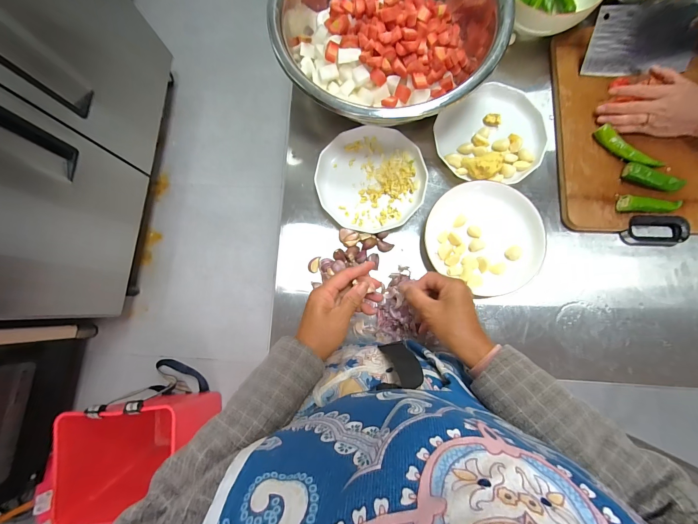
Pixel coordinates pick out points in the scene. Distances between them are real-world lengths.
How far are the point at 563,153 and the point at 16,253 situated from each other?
1421mm

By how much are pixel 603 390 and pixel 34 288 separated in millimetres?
2044

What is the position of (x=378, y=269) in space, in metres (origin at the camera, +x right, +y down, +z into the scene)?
(0.053, 0.013, 0.562)

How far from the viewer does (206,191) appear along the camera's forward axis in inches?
55.47

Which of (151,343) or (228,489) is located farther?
(151,343)

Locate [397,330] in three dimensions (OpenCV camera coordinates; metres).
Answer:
(0.083, 0.118, 0.538)

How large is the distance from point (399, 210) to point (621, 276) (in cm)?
40.8

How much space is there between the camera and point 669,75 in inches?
20.68

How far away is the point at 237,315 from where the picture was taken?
4.461 ft

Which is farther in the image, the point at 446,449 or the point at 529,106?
the point at 529,106

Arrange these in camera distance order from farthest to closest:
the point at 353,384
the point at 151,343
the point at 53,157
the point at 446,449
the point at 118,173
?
the point at 151,343 → the point at 118,173 → the point at 53,157 → the point at 353,384 → the point at 446,449

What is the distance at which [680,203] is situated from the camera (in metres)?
0.523

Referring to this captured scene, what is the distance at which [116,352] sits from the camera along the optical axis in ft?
4.323

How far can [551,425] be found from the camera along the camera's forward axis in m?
0.290

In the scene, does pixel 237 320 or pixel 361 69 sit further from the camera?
pixel 237 320

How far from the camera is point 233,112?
4.674 ft

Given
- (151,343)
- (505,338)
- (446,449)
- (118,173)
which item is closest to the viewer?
(446,449)

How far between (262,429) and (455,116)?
0.609 meters

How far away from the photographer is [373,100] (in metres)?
0.558

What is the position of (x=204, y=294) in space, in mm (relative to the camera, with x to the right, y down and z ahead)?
(-635, 143, 1354)

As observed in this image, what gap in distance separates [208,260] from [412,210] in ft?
3.597

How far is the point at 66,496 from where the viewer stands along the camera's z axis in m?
0.879

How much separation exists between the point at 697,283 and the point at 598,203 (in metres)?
0.219
